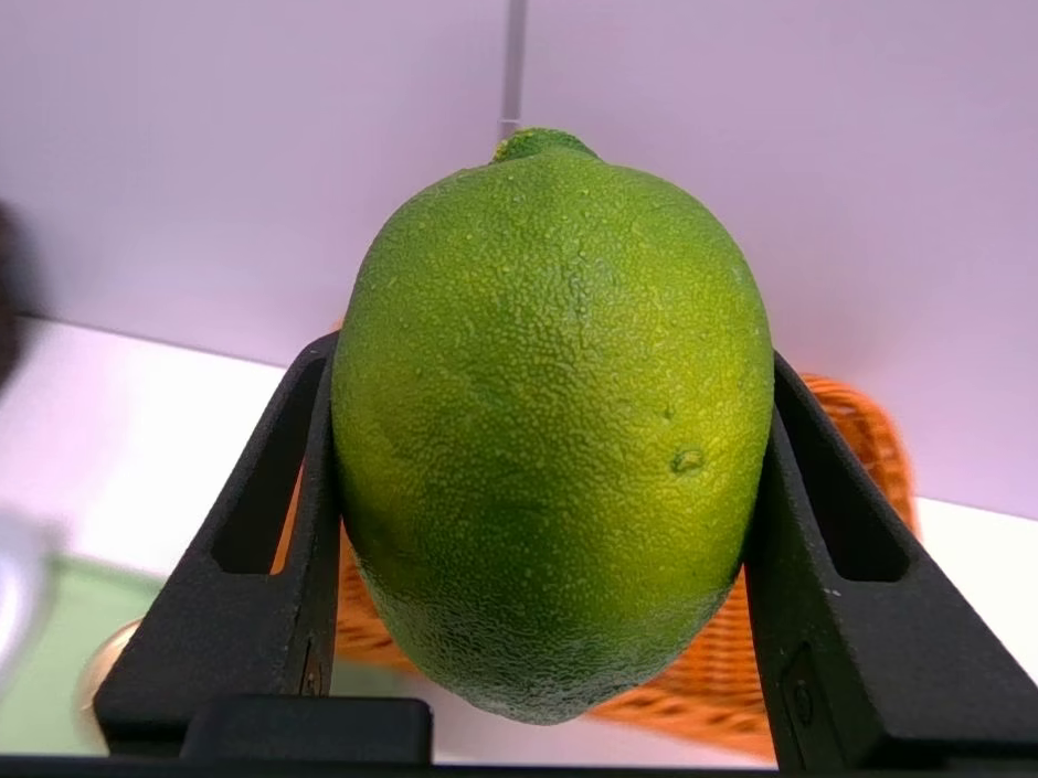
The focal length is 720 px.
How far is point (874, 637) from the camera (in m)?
0.079
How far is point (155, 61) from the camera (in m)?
0.336
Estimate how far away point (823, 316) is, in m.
0.357
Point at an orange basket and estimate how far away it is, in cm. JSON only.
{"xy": [713, 669], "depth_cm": 35.7}
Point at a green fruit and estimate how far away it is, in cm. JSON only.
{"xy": [557, 373], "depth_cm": 8.6}
